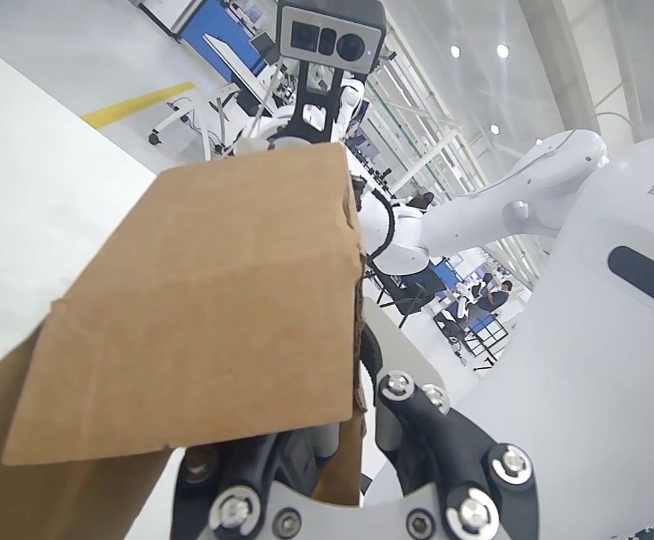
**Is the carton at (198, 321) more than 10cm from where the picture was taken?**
no

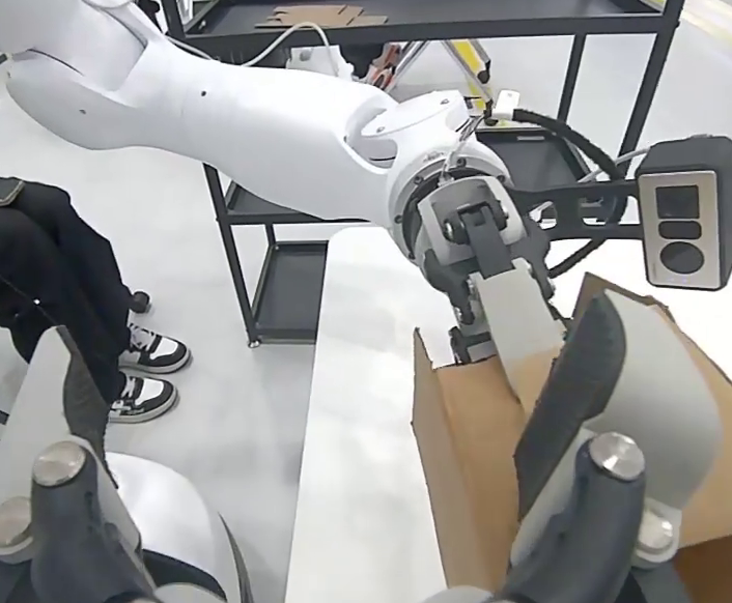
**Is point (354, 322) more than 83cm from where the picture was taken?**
no

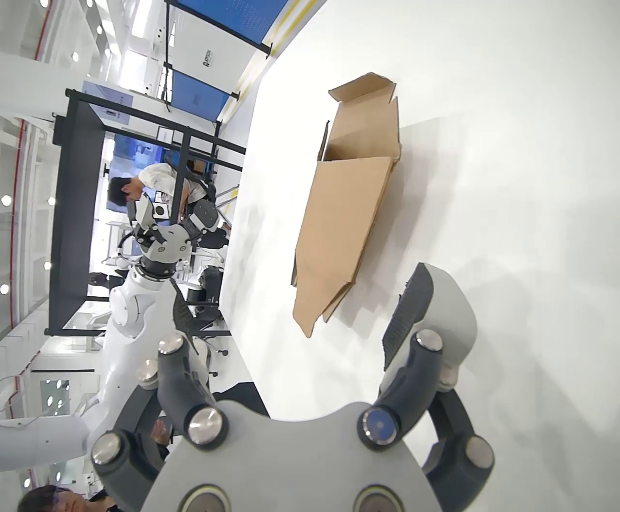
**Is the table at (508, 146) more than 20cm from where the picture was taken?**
no

